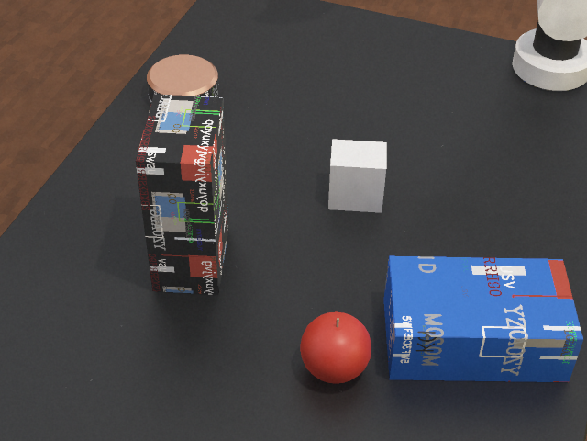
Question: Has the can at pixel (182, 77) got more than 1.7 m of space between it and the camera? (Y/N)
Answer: N.

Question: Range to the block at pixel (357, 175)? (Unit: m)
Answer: Around 1.013 m.

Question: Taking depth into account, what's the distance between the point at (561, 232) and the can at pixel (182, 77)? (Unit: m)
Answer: Around 0.474 m.

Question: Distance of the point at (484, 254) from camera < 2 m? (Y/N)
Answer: Y.

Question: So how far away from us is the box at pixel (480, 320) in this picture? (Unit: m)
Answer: Around 0.857 m.

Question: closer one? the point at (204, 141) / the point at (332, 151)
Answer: The point at (204, 141).

